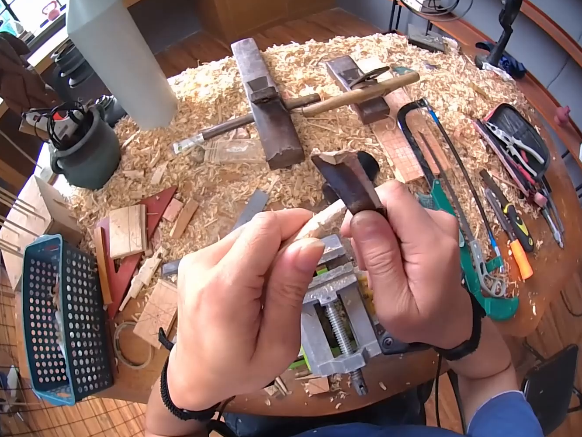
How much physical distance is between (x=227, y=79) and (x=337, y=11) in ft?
7.50

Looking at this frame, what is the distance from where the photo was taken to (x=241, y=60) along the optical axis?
1.718 feet

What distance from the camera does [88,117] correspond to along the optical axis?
0.37 metres

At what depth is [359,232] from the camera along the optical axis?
14.4cm

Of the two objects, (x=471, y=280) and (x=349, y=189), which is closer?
(x=349, y=189)

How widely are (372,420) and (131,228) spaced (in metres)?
0.53

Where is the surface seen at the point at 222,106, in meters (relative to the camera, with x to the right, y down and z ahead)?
(-0.139, -0.230, 0.504)

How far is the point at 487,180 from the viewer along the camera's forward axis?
1.462ft

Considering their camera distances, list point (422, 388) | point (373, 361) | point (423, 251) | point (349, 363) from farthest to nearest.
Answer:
point (422, 388), point (373, 361), point (349, 363), point (423, 251)

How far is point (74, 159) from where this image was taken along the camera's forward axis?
14.20 inches

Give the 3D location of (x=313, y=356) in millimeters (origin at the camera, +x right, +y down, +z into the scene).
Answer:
(27, 157, 277)

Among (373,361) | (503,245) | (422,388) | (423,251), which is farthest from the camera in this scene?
(422,388)

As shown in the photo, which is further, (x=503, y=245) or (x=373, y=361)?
(x=503, y=245)

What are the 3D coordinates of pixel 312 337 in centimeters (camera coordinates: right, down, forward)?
(2.5, 13.3, 28.0)

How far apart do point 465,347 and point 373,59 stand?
641mm

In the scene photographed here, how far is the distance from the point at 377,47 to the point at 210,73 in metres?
0.44

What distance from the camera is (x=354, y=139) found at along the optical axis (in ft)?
1.50

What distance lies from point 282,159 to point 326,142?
0.10m

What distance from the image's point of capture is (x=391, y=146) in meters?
0.46

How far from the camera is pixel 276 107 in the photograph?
1.439 ft

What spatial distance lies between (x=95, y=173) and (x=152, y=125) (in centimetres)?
16.5

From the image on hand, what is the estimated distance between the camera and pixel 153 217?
1.442ft

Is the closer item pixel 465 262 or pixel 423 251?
pixel 423 251
